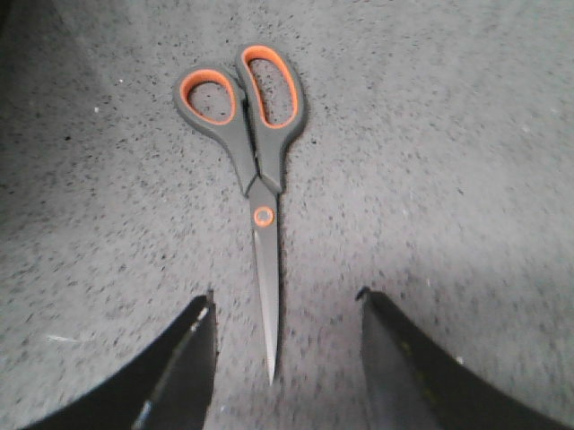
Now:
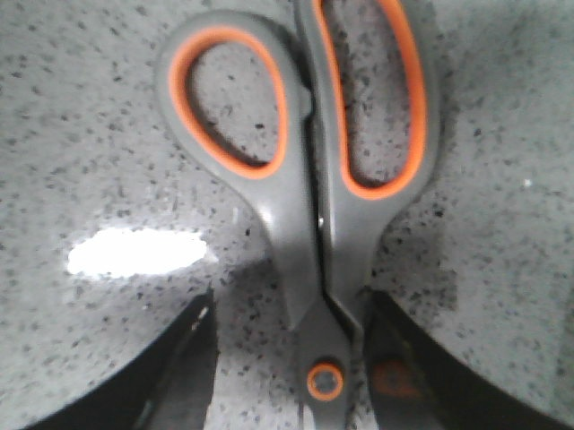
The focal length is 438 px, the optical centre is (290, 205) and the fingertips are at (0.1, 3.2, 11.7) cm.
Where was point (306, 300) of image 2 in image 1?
[249, 174]
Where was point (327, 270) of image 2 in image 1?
[259, 163]
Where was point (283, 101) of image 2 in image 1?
[232, 94]
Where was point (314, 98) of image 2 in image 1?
[246, 95]
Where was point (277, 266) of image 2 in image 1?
[233, 159]
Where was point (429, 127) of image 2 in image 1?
[298, 97]
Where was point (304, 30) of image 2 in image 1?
[240, 71]
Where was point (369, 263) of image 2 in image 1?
[280, 159]
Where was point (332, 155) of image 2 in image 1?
[256, 114]
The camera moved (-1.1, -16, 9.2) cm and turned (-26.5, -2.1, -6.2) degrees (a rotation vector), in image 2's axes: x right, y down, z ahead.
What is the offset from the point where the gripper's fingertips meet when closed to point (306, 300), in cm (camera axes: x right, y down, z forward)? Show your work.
In image 1: (249, 174)
Lens distortion: small
Corrected for the turn = (249, 174) rotated by (26.5, 2.1, 6.2) degrees = (277, -57)
Shift in y = -57 - 300 = -357 px
Pixels from centre = -57 - 205 = -262 px
Depth = (focal length * move down - pixels from centre * move ahead) / shift = (438 * (-16) - (-262) * 9.2) / (-357) = (-7008 - (-2410.4)) / (-357) = -4597.6 / (-357) = 12.9 cm
Right of the camera = (x - centre x) * depth / focal length = (306 - 290) * 12.9 / 438 = 0.5 cm
Down from the camera = (y - centre y) * depth / focal length = (300 - 205) * 12.9 / 438 = 2.8 cm
Offset = (right, down, depth) - fingertips = (0.5, 2.8, 12.9) - (0.1, 3.2, 11.7) = (0.4, -0.4, 1.2) cm
Would the fingertips close on that exact spot? maybe
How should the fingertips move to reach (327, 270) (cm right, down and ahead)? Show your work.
In image 1: (259, 163)
Lens distortion: small
Corrected for the turn = (259, 163) rotated by (26.5, 2.1, 6.2) degrees = (289, -71)
Shift in y = -71 - 270 = -341 px
Pixels from centre = -71 - 205 = -276 px
Depth = (focal length * move down - pixels from centre * move ahead) / shift = (438 * (-16) - (-276) * 9.2) / (-341) = (-7008 - (-2539.2)) / (-341) = -4468.8 / (-341) = 13.1 cm
Right of the camera = (x - centre x) * depth / focal length = (327 - 290) * 13.1 / 438 = 1.1 cm
Down from the camera = (y - centre y) * depth / focal length = (270 - 205) * 13.1 / 438 = 1.9 cm
Offset = (right, down, depth) - fingertips = (1.1, 1.9, 13.1) - (0.1, 3.2, 11.7) = (1.0, -1.3, 1.4) cm
Would the fingertips close on that exact spot? no
